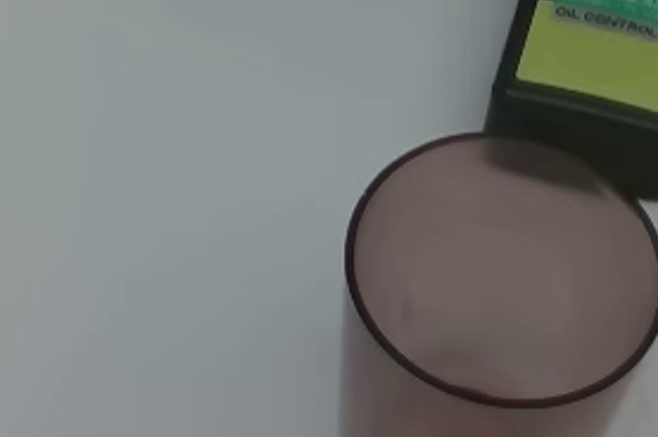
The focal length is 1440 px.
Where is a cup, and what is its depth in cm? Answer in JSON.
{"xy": [507, 274], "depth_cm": 36.1}
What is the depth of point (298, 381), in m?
0.41
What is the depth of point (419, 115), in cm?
46.2
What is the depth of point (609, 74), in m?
0.42
